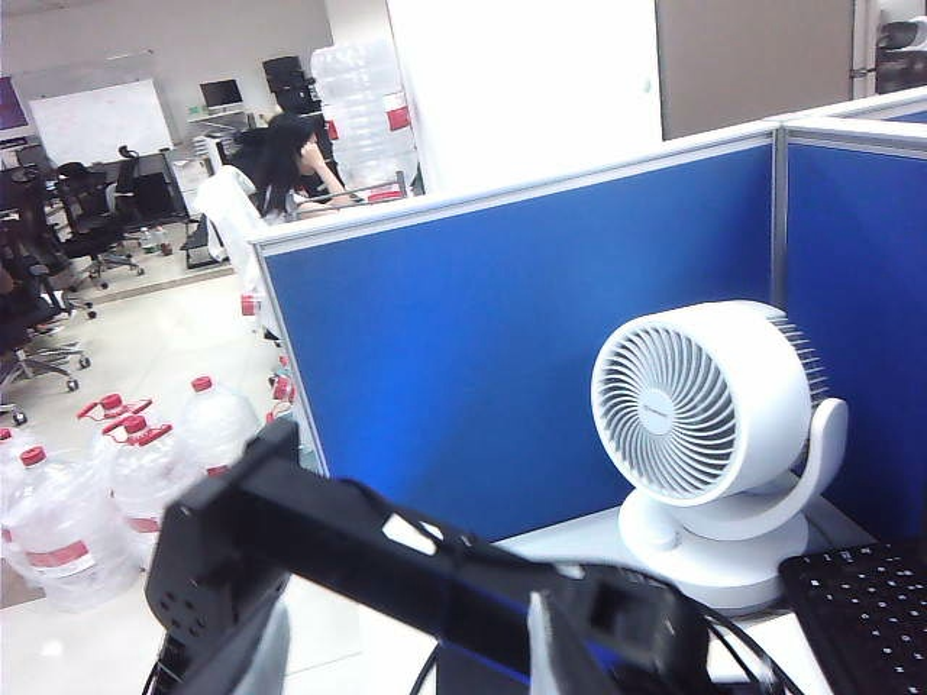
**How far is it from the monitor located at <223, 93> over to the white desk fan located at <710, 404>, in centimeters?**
563.4 cm

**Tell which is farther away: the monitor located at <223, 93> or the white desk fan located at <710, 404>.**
The monitor

